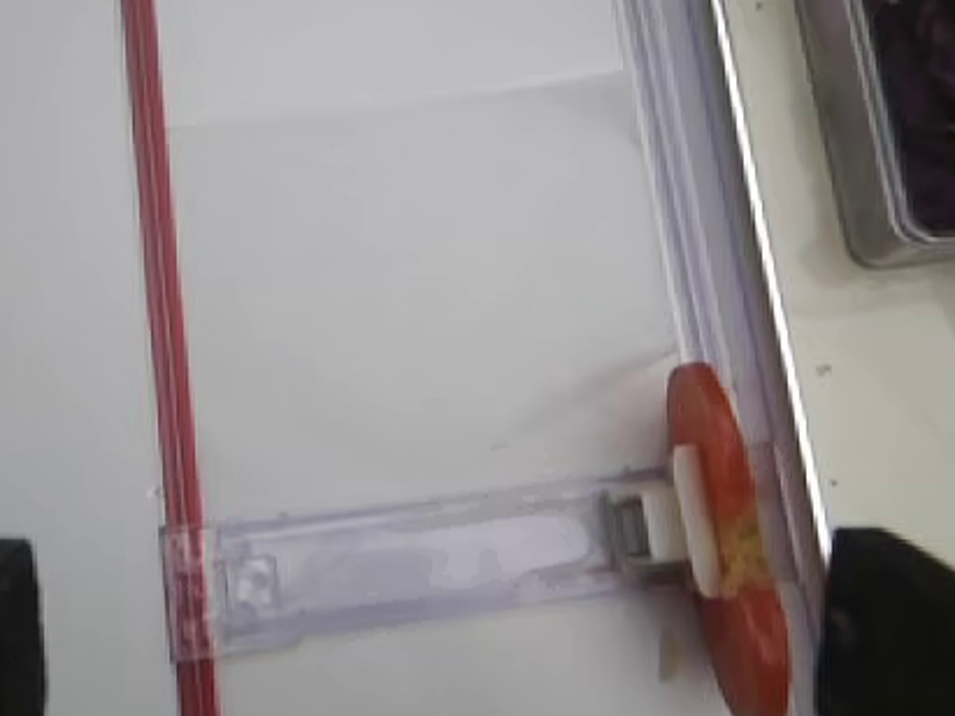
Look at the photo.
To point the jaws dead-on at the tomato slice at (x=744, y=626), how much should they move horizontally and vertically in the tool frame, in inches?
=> In the gripper frame, pointing the fingers straight at the tomato slice at (x=744, y=626) calls for a shift of 3.2 in right and 3.9 in down.
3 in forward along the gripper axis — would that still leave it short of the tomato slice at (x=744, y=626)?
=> yep
